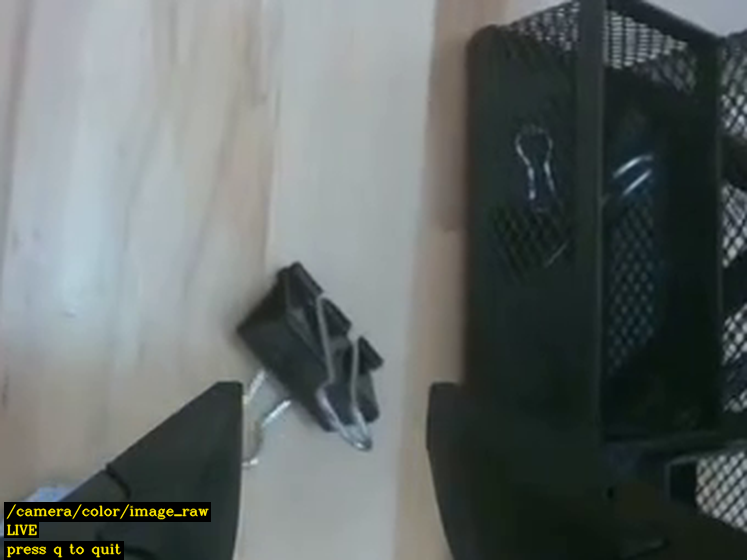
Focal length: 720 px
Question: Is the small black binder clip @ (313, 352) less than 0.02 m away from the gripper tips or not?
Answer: No

